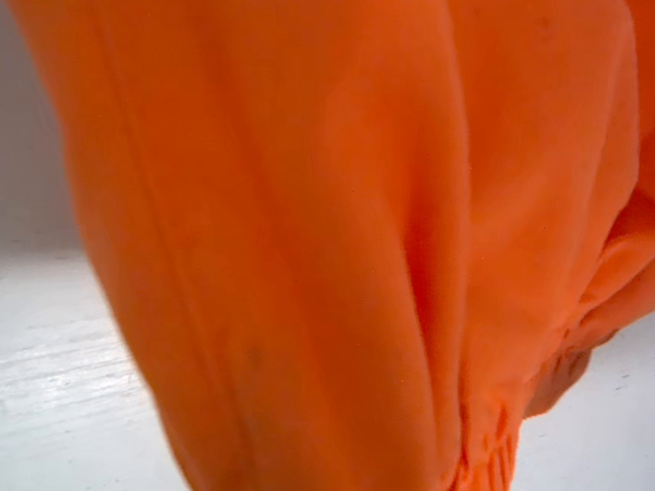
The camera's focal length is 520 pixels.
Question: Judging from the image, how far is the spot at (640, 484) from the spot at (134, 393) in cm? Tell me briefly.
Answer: Estimated: 28.6 cm.

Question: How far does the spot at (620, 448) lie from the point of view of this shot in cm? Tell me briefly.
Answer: 26.3 cm.

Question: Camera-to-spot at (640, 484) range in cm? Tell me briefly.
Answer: 28.3 cm.

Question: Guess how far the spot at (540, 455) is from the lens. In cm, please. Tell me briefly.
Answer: Roughly 23.7 cm.

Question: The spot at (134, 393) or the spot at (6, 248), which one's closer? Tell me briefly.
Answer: The nearer one is the spot at (6, 248).

